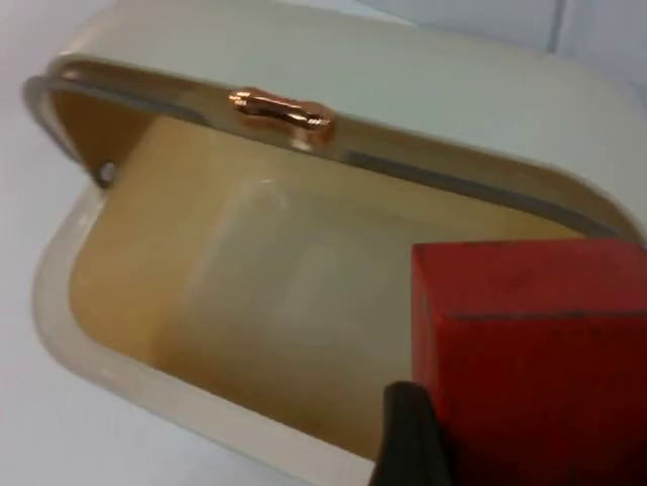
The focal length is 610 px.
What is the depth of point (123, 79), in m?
0.30
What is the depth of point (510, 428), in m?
0.10
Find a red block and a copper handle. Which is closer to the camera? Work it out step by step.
Red block: at (531, 328), depth ≈ 10.2 cm
Copper handle: at (306, 120), depth ≈ 26.4 cm
Comparison: 10.2 < 26.4
Closer: red block
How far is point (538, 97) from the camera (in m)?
0.26
